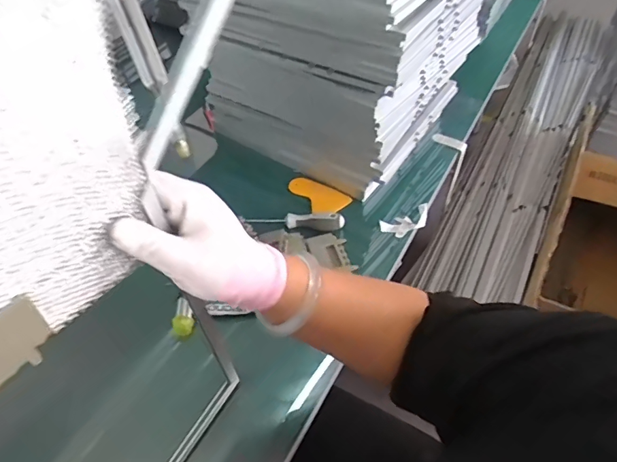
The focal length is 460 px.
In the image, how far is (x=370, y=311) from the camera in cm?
40.5

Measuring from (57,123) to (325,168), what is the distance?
20.98 inches

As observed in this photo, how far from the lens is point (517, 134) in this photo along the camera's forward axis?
1.05 m

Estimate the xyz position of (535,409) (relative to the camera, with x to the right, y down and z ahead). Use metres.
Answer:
(0.130, 0.103, 0.269)

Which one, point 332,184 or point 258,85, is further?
point 332,184

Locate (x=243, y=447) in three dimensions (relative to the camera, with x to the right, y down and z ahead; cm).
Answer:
(-10.0, 32.9, 70.2)

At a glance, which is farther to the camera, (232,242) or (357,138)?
(357,138)

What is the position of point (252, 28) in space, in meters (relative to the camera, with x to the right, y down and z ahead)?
(-0.075, -0.272, 0.605)

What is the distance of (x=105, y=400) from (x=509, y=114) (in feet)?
3.45

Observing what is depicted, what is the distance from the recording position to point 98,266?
0.990 feet

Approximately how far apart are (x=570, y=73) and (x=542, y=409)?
4.254 feet

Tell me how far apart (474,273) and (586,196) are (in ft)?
1.18

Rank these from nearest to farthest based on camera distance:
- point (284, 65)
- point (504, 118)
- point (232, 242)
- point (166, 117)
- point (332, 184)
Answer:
point (166, 117) → point (232, 242) → point (284, 65) → point (332, 184) → point (504, 118)

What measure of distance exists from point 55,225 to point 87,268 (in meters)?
0.04

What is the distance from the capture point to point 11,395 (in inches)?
24.54

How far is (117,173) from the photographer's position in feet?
0.92

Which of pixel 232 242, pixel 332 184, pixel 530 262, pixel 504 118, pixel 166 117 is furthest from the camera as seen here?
pixel 504 118

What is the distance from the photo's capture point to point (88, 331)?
2.236ft

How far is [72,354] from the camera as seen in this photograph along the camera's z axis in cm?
66.9

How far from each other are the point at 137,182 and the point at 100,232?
39 millimetres

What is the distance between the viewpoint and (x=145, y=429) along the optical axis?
69.1cm

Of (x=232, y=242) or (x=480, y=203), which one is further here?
(x=480, y=203)

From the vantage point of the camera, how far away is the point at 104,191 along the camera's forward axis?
10.99 inches
